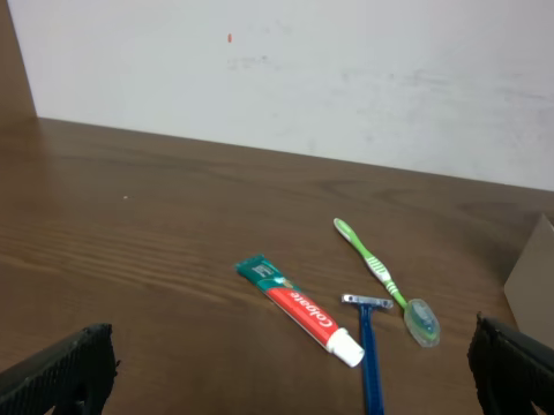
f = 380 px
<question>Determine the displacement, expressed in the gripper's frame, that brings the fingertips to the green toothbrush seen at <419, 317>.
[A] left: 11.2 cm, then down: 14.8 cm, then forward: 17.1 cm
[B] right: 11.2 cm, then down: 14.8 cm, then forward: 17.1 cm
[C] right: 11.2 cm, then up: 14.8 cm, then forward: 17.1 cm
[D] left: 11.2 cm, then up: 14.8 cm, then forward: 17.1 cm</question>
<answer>[B]</answer>
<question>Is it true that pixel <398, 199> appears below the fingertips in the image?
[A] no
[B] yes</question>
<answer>[A]</answer>
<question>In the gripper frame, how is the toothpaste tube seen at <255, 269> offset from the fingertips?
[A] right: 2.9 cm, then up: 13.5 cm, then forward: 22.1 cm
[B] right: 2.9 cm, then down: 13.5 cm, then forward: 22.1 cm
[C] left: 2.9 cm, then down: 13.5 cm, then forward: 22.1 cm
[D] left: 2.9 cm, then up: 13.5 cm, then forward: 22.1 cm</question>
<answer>[C]</answer>
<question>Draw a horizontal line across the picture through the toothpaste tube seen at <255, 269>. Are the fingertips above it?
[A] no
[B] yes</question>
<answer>[A]</answer>
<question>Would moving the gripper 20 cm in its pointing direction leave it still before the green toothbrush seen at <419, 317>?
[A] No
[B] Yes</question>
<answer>[A]</answer>
